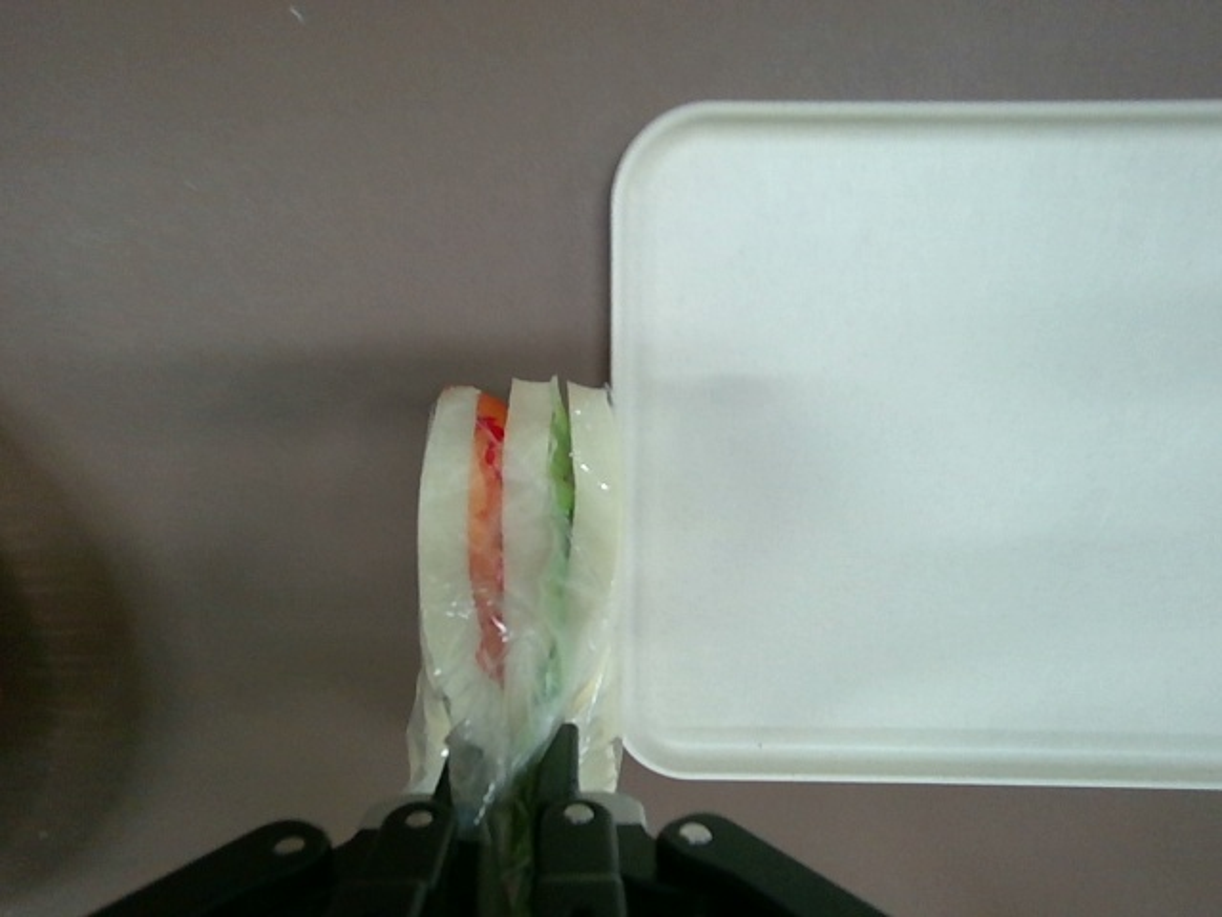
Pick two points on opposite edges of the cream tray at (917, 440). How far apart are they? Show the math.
True size ≈ 27.7 cm
Opposite edges: (916, 106), (916, 782)
Size in pixels = 782 − 106 = 676 px
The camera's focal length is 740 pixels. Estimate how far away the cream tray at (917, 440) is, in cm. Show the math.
Distance = focal length × true size ÷ size in pixels = 740 × 27.7 ÷ 676 = 30.3 cm
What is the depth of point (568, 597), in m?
0.15
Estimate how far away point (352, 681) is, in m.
0.33
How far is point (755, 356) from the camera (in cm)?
28.4
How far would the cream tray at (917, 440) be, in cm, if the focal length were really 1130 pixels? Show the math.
Distance = focal length × true size ÷ size in pixels = 1130 × 27.7 ÷ 676 = 46.3 cm
